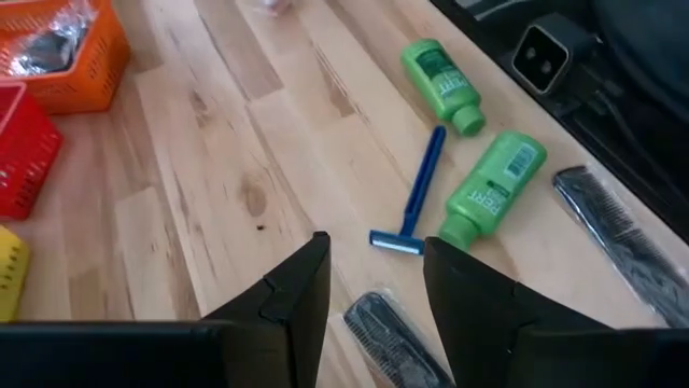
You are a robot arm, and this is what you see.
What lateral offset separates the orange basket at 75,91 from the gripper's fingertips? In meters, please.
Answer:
left by 0.264 meters
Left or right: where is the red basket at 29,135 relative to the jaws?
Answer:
left
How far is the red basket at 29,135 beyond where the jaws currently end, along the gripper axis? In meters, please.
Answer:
0.204 meters
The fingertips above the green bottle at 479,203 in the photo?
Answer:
no
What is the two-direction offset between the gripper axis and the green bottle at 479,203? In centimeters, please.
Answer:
right by 8.2 centimeters, down by 3.1 centimeters
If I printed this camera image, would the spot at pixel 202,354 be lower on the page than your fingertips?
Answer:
yes
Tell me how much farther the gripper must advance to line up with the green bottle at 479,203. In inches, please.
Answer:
5.1 inches
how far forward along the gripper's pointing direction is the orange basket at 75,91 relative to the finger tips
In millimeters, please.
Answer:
240 millimeters
